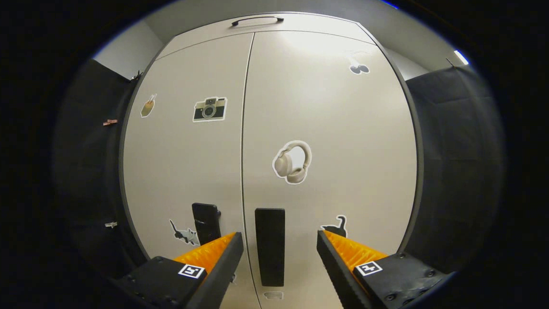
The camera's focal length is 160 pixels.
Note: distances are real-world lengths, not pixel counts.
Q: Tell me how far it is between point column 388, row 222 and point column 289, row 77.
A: Best guess: 27.4 cm.
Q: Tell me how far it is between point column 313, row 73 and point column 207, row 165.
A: Best guess: 19.5 cm.
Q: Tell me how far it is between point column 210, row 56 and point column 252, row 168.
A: Best guess: 22.0 cm.
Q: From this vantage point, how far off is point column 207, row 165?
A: Roughly 17.6 cm from the viewpoint.
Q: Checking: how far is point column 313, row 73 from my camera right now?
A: Approximately 17.8 cm.
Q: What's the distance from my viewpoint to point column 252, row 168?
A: Around 17.3 cm.
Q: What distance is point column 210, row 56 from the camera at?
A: 18.7 cm, roughly.
